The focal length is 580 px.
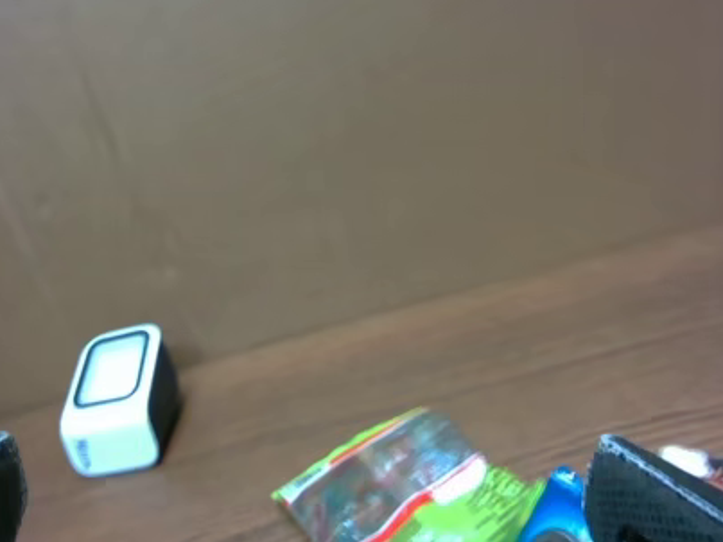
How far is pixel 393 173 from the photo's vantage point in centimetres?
61.0

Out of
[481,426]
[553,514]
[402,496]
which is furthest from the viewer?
[481,426]

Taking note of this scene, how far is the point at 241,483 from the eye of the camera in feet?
1.571

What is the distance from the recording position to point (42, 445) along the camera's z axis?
602 millimetres

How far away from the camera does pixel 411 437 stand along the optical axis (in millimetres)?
436

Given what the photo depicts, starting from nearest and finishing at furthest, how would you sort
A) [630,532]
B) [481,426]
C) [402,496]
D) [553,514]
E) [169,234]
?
[630,532]
[553,514]
[402,496]
[481,426]
[169,234]

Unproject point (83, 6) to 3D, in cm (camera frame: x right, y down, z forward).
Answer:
(-26.2, -24.9, 51.4)

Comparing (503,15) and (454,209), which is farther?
(454,209)

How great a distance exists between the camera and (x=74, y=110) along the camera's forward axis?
0.549 m

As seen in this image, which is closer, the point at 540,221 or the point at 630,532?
the point at 630,532

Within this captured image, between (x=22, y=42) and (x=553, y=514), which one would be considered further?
(x=22, y=42)

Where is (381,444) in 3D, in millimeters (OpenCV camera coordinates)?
(13, 129, 441)

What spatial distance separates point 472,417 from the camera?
19.06 inches

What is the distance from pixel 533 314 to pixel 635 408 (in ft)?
0.506

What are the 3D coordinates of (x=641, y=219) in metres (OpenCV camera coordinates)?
(0.301, -0.056, 0.660)

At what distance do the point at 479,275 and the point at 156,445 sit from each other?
15.09 inches

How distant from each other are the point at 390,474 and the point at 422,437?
1.49 inches

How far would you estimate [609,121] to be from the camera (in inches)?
24.07

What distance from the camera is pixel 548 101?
59.7cm

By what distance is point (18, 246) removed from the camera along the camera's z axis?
1.964 ft

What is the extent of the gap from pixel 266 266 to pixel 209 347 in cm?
12.4

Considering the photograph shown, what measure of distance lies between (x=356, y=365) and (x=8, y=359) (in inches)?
16.43

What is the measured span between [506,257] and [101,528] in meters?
0.480
